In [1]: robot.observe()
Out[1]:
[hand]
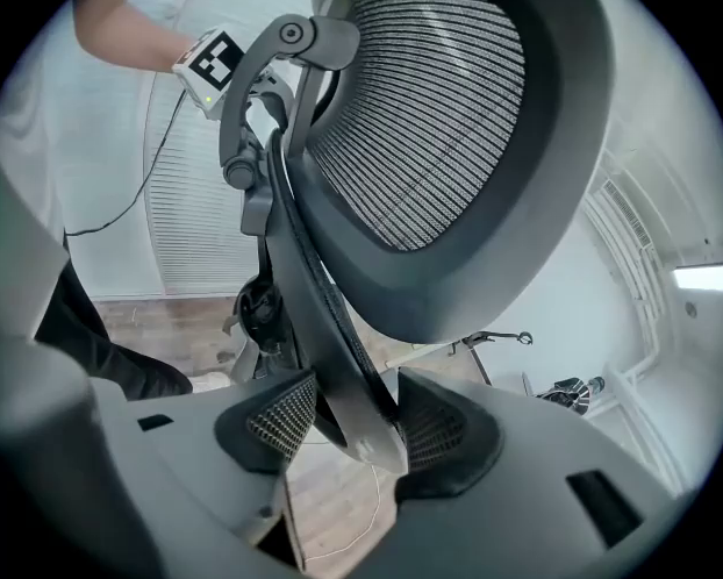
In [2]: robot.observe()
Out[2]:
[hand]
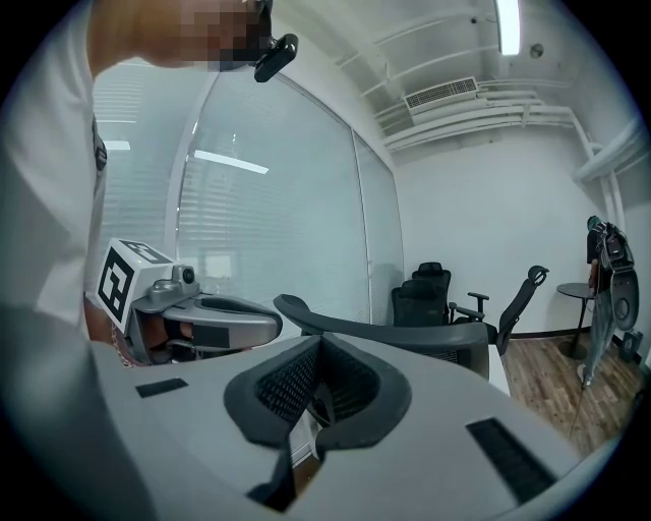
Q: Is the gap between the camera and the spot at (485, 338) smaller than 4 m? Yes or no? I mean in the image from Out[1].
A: yes
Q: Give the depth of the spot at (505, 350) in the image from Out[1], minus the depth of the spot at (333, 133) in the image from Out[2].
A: 1.33 m
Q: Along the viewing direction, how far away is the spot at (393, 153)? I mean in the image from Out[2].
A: 2.06 m
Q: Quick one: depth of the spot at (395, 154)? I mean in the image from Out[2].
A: 2.05 m
